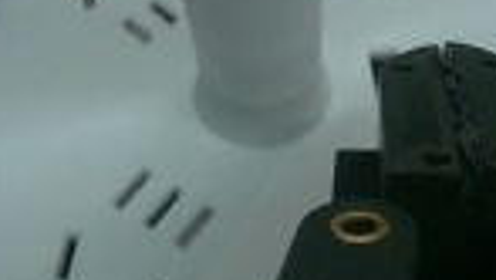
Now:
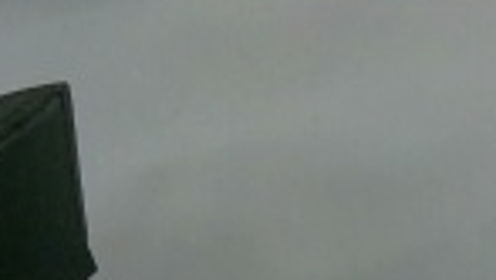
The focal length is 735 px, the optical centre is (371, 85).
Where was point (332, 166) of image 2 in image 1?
out of view
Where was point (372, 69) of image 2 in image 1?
out of view
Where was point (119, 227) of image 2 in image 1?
out of view
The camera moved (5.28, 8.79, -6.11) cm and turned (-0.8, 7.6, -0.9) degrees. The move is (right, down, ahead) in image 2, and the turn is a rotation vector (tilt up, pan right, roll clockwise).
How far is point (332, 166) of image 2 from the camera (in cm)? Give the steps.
In image 1: out of view, so can't triangulate
Depth ≈ 16.8 cm
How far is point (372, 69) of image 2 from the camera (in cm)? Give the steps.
In image 1: out of view, so can't triangulate
Depth ≈ 18.6 cm
